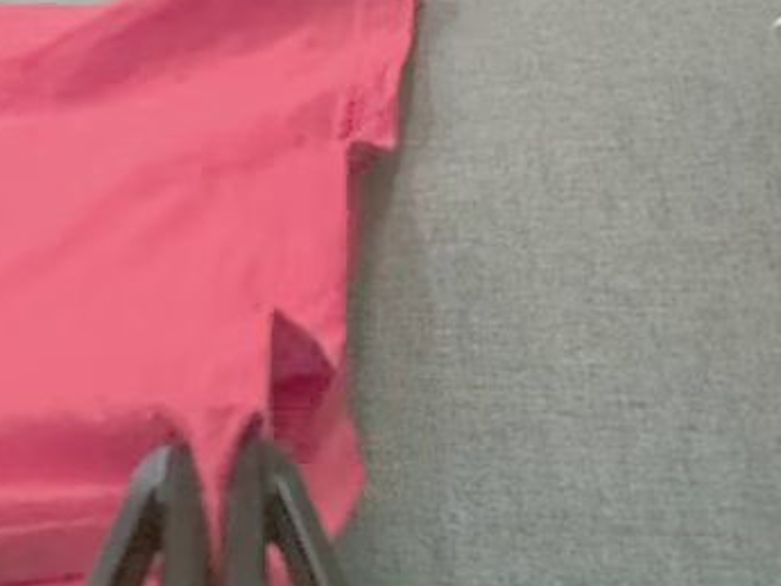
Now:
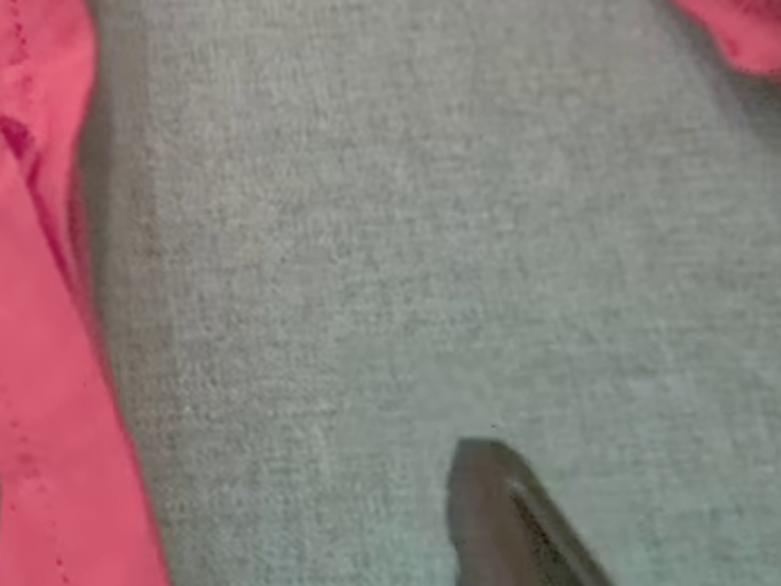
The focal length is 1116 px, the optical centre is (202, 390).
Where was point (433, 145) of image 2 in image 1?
[705, 541]
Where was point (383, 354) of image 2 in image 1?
out of view
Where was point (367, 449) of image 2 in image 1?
out of view
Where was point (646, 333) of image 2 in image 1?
out of view
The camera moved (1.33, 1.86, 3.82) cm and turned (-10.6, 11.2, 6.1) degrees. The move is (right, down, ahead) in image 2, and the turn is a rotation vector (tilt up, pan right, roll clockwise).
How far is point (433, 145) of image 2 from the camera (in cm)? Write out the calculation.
Same point in image 1: (705, 541)
Lens distortion: small
Corrected for the turn = (705, 541) rotated by (10.6, -11.2, -6.1) degrees = (461, 291)
Disparity in y = 291 - 145 = 146 px
Pixels from centre = 291 - 390 = -99 px
Depth = (focal length * move down - pixels from centre * move ahead) / disparity = (1116 * 1.86 - (-99) * 3.82) / 146 = (2075.76 - (-378.18)) / 146 = 2453.94 / 146 = 16.8 cm
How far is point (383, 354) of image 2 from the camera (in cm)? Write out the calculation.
Same point in image 1: out of view, so can't triangulate
Depth ≈ 15.2 cm
